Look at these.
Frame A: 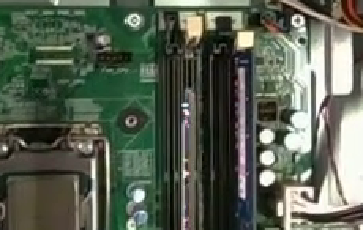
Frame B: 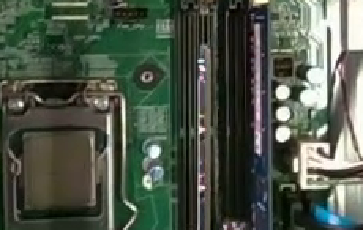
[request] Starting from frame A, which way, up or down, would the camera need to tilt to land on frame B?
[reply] Down
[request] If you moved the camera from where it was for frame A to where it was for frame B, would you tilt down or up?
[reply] Down
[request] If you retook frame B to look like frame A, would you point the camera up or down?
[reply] Up
